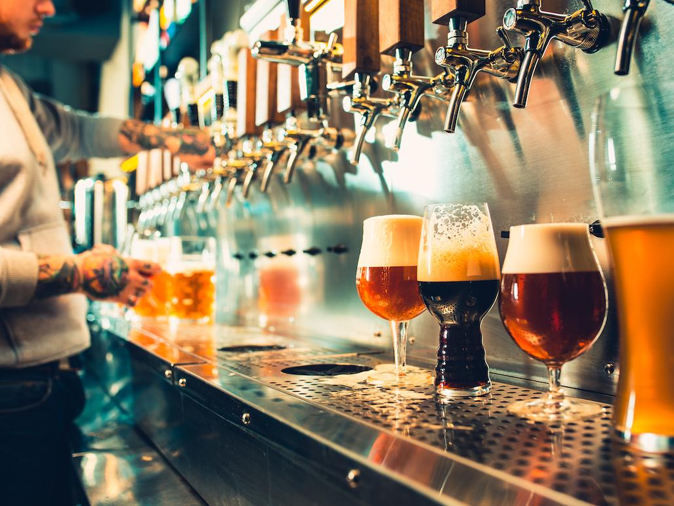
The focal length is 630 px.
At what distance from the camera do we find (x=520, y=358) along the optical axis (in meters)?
1.07

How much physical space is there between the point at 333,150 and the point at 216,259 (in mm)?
1140

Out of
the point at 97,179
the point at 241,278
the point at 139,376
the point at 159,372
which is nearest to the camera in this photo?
the point at 159,372

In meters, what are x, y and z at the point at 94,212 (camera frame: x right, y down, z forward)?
(-1.69, -0.28, 4.42)

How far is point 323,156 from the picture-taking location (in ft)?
5.87

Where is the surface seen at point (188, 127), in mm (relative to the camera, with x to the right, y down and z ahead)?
(-624, -524, 2653)

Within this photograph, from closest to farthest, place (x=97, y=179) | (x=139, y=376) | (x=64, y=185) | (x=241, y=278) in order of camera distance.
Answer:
(x=139, y=376)
(x=241, y=278)
(x=97, y=179)
(x=64, y=185)

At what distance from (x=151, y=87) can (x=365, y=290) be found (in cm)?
352

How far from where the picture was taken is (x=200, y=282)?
2.17m

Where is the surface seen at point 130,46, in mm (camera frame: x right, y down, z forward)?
(-1694, -1692, 5193)

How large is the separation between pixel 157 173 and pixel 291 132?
183 cm

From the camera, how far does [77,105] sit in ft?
22.3

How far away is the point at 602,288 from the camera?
0.74 meters

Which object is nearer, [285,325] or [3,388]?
[3,388]

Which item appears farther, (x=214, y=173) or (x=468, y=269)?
(x=214, y=173)

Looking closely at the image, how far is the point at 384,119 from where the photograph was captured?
1496 millimetres

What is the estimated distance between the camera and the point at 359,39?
128 centimetres

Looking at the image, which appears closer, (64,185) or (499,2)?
(499,2)

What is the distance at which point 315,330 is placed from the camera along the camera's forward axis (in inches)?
71.9

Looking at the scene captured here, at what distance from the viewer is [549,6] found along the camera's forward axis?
1006mm

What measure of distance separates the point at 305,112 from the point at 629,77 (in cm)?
121

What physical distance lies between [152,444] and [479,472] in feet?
3.85

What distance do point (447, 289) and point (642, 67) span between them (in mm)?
414
